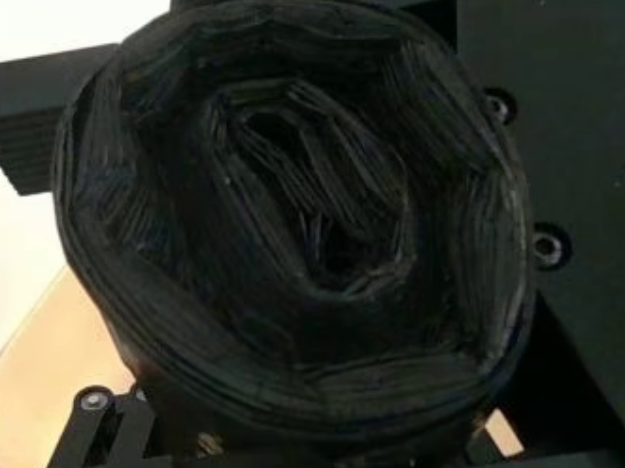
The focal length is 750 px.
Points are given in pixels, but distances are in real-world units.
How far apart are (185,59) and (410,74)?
0.027m

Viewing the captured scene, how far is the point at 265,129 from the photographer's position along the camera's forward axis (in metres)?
0.096

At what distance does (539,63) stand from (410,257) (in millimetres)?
24

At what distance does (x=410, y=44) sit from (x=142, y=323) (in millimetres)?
45

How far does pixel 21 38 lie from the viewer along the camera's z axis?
250 mm

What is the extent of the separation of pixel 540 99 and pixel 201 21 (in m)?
0.041

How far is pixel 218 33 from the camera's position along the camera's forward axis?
0.298 ft

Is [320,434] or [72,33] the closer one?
[320,434]

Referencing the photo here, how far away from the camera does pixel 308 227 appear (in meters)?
0.092

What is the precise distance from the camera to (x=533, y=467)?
0.076m

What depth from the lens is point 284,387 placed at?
0.079m

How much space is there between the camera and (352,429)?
77 mm

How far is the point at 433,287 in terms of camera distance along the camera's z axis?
0.274 feet

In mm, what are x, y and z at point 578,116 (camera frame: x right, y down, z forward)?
(25, -11, 74)

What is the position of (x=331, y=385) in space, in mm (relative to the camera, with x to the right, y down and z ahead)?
(2, 16, 79)

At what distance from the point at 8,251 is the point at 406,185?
237mm

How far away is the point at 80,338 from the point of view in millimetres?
346

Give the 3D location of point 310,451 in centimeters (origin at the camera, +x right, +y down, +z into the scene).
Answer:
(0.0, 2.3, 7.9)

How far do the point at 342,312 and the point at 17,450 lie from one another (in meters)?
0.229
